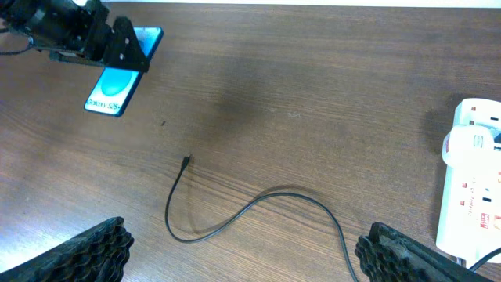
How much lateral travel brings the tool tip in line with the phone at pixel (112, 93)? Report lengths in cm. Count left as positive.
20.1
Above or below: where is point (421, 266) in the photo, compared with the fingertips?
below
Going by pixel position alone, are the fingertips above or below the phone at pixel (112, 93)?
below
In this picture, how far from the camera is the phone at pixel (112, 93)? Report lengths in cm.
36.9
